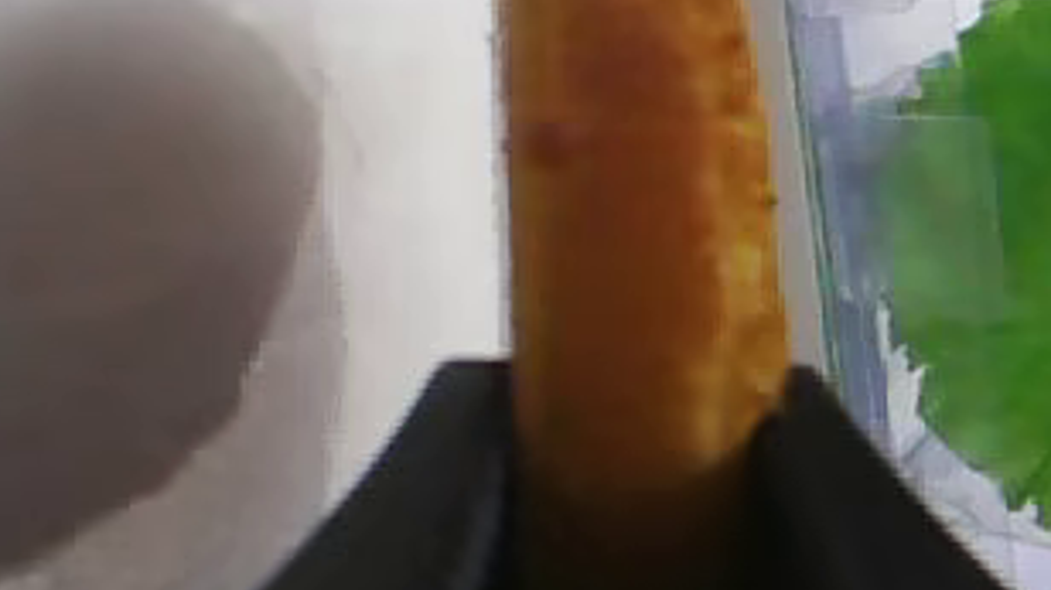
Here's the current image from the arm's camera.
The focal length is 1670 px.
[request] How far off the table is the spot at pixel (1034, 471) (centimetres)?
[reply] 3.3
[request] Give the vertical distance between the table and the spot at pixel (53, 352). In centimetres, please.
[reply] 0.0
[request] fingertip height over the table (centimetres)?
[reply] 7.6
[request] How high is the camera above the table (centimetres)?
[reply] 14.3
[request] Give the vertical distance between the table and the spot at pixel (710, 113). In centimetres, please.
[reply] 8.8
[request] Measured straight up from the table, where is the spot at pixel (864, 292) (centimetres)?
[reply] 0.0
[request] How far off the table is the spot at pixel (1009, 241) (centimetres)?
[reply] 2.8
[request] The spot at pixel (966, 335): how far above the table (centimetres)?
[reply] 2.1
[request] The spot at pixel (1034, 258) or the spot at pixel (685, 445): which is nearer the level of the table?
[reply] spot at pixel (1034, 258)
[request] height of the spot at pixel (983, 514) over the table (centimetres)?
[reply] 2.3
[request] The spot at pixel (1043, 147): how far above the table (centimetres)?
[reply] 3.5
